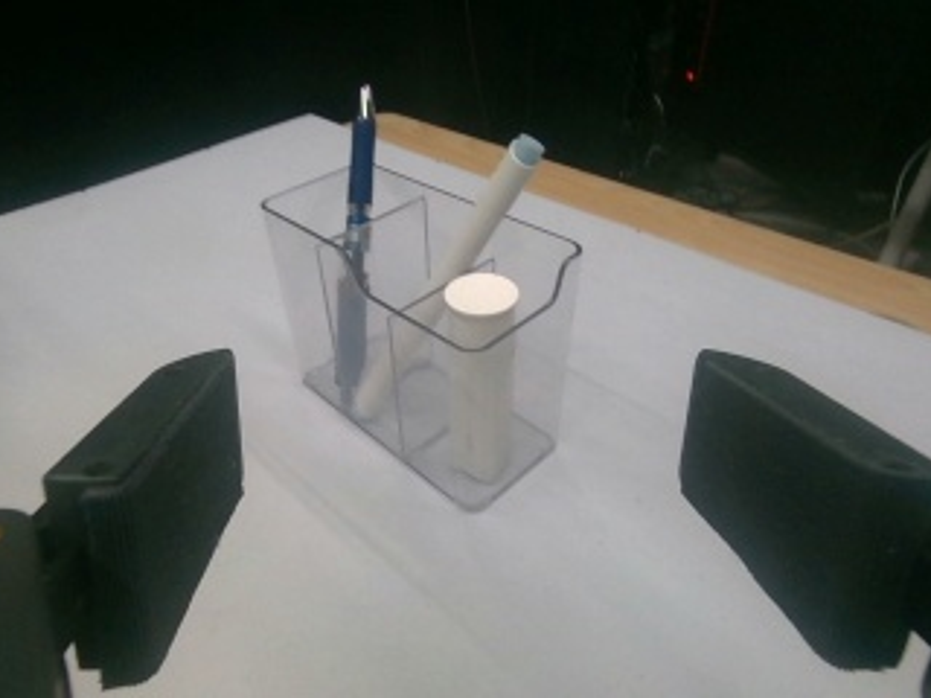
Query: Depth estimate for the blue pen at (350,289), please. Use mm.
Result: About 244mm
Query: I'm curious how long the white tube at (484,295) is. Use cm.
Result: About 8.3cm
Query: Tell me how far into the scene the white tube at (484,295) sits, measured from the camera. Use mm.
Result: About 226mm
